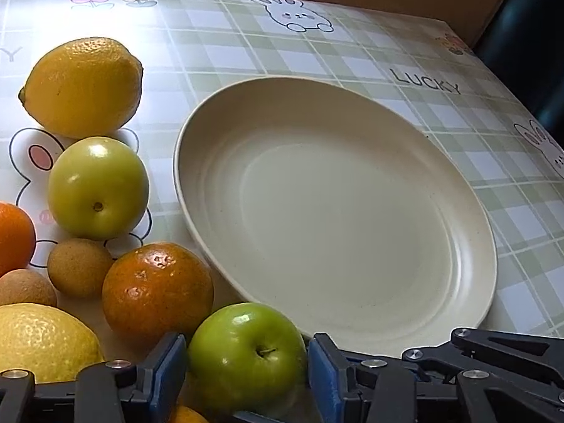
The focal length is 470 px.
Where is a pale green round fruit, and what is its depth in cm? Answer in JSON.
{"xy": [98, 187], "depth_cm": 18.3}
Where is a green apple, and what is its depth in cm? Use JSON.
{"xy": [247, 354], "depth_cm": 14.1}
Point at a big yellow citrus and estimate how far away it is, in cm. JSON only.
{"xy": [22, 349], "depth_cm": 12.4}
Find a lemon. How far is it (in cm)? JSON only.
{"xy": [84, 85], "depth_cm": 20.9}
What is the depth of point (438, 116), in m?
0.379
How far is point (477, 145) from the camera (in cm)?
37.0
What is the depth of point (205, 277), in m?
0.177
